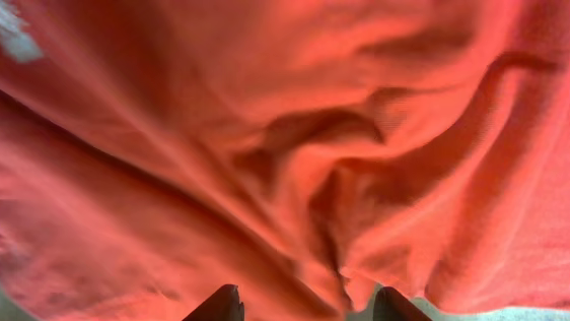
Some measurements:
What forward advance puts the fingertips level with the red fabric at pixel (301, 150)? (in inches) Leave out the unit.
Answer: 3.0
